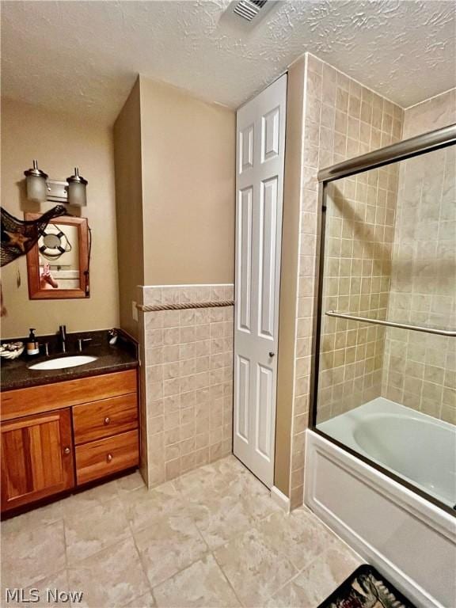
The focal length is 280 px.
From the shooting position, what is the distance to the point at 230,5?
1.14 metres

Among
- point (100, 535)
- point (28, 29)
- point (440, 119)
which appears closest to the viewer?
point (28, 29)

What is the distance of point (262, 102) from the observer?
1.69 metres

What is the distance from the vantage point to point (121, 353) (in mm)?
2023

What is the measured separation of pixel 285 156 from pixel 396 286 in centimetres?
129

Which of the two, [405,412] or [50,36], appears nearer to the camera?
[50,36]

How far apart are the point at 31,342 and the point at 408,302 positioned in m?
2.68

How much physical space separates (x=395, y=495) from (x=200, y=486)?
1176mm

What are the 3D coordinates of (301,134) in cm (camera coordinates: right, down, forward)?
(38, -89, 147)

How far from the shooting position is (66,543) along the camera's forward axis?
148 centimetres

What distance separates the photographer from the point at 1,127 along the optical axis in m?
1.82

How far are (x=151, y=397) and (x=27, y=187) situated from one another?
5.24 ft

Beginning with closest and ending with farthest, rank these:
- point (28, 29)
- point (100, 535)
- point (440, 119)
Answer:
point (28, 29), point (100, 535), point (440, 119)

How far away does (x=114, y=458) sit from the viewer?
187cm

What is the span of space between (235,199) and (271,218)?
417 millimetres

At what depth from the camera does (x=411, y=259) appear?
204 cm

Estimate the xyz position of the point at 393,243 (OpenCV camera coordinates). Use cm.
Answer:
(124, -45, 210)

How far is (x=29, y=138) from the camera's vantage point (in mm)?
1901

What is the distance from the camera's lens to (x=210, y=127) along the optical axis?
5.99 ft

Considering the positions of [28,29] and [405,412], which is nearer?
[28,29]

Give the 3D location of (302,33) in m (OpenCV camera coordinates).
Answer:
(0.34, -1.24, 1.28)

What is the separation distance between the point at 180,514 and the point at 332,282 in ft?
5.47
